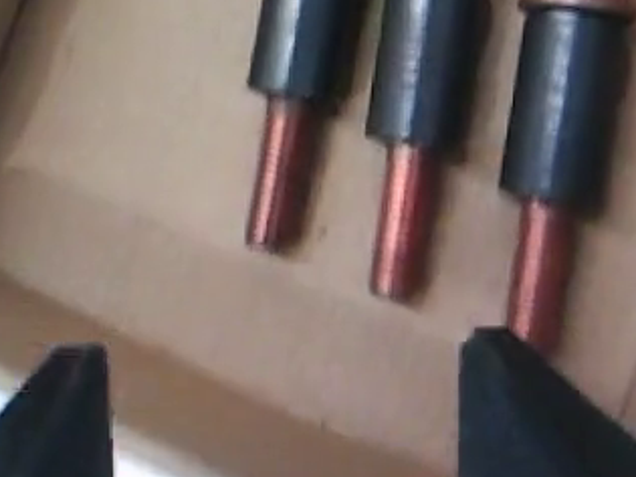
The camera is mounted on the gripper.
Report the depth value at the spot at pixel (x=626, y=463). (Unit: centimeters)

9.0 centimeters

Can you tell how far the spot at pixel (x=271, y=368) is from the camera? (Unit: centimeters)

20.1 centimeters

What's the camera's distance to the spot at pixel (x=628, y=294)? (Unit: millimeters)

183 millimeters

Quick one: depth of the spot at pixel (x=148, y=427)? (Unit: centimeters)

16.6 centimeters

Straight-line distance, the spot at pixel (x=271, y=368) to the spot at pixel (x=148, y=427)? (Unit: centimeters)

4.0 centimeters

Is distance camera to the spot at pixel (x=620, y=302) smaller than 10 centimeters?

Nope

